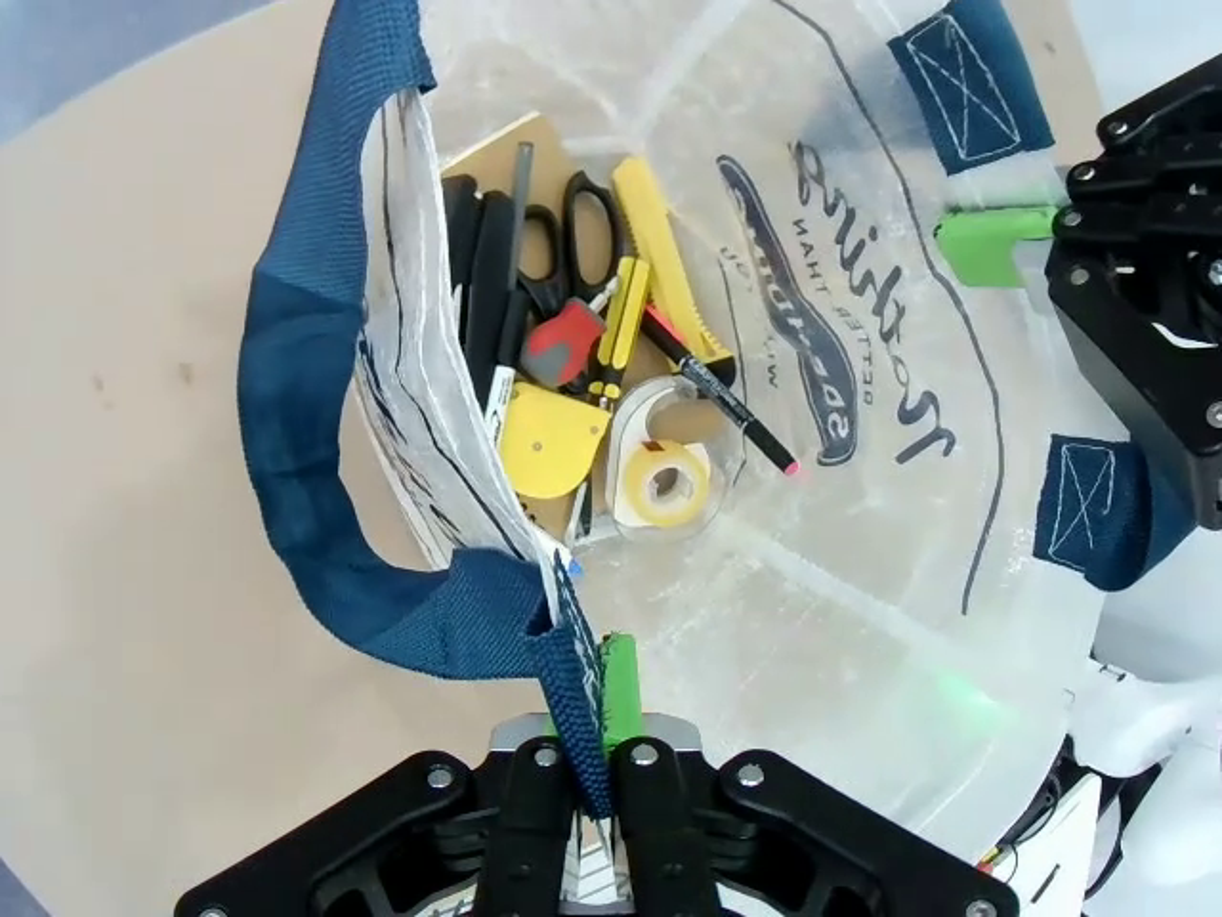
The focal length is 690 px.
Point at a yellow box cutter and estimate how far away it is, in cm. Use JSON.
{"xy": [617, 342], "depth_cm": 36.6}
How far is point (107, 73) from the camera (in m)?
0.279
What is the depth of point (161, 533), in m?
0.339
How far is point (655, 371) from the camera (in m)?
0.393
